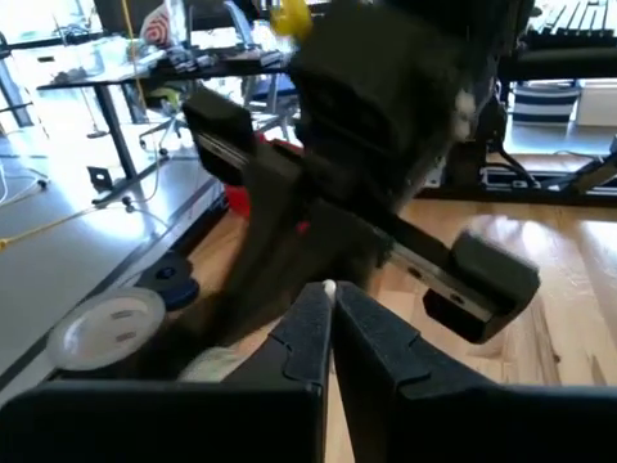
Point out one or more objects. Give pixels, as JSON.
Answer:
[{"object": "white cord", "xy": [328, 288]}]

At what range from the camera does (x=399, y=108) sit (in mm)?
149

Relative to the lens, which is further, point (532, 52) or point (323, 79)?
point (532, 52)

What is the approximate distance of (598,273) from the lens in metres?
0.49

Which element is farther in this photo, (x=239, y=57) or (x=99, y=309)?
(x=239, y=57)

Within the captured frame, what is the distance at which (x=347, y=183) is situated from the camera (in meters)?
0.19

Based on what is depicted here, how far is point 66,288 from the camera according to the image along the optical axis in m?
2.11

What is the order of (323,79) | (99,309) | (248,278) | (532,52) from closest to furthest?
(323,79), (248,278), (99,309), (532,52)

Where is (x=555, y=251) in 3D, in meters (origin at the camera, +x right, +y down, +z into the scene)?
(0.306, 0.025, 0.531)

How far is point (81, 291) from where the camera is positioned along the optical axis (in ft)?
6.80

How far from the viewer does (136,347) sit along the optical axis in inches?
14.19

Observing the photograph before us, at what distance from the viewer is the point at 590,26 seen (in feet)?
2.81

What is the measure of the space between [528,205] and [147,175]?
3127mm

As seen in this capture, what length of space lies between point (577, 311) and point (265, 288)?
397 millimetres

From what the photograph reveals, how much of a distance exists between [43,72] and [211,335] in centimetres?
305.0

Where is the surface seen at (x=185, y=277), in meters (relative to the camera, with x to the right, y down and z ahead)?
(-0.155, 0.058, 0.514)

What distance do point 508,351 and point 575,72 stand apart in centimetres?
68.8

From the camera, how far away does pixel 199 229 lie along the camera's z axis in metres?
0.65
